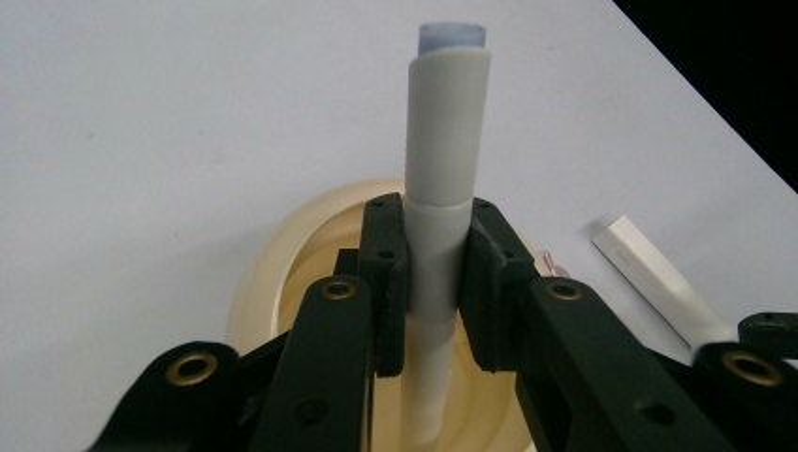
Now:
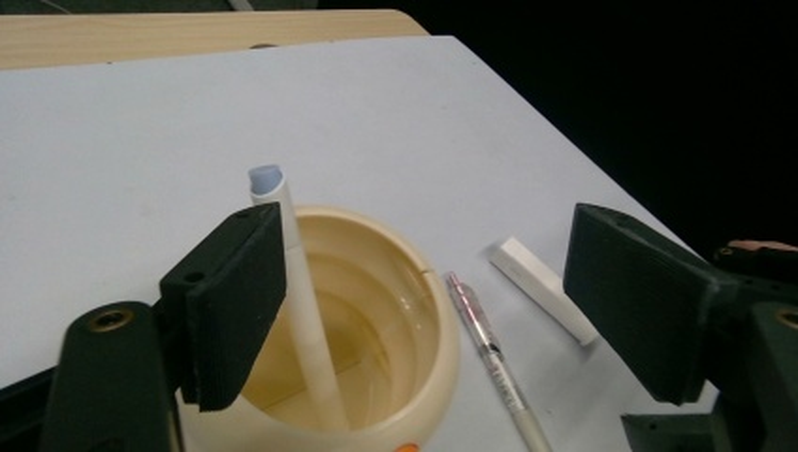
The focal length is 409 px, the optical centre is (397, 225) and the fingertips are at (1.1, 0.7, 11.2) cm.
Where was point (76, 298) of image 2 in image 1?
[149, 249]
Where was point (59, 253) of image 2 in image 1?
[133, 199]
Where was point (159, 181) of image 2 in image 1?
[232, 124]
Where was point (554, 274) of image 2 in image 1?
[677, 271]
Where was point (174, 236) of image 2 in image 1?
[247, 188]
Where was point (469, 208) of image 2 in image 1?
[573, 175]
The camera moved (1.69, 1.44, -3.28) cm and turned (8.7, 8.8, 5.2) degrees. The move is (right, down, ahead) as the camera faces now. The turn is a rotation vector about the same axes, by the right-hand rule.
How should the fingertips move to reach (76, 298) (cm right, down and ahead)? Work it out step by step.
Match in image 1: (149, 249)
Lens distortion: small
Without the rotation = (149, 249) rotated by (-8.7, -8.8, -5.2) degrees = (52, 348)
Parallax in y = 348 - 298 = 50 px
Pixels from centre = 348 - 225 = 123 px
Depth = (focal length × move down - pixels from centre × move ahead) / parallax = (409 × 1.44 - 123 × (-3.28)) / 50 = (588.96 - (-403.44)) / 50 = 992.4 / 50 = 19.8 cm
Right of the camera ≈ -15.7 cm
Down from the camera ≈ 3.6 cm
From the fingertips = (right, down, depth) - fingertips = (-15.7, 3.6, 19.8) - (1.1, 0.7, 11.2) = (-16.8, 2.9, 8.6) cm
Would the fingertips close on that exact spot? no
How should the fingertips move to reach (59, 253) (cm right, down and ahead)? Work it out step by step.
Match in image 1: (133, 199)
Lens distortion: small
Without the rotation = (133, 199) rotated by (-8.7, -8.8, -5.2) degrees = (33, 292)
Parallax in y = 292 - 253 = 39 px
Pixels from centre = 292 - 225 = 67 px
Depth = (focal length × move down - pixels from centre × move ahead) / parallax = (409 × 1.44 - 67 × (-3.28)) / 39 = (588.96 - (-219.76)) / 39 = 808.72 / 39 = 20.7 cm
Right of the camera ≈ -17.3 cm
Down from the camera ≈ 1.4 cm
From the fingertips = (right, down, depth) - fingertips = (-17.3, 1.4, 20.7) - (1.1, 0.7, 11.2) = (-18.4, 0.7, 9.5) cm
Would the fingertips close on that exact spot? no
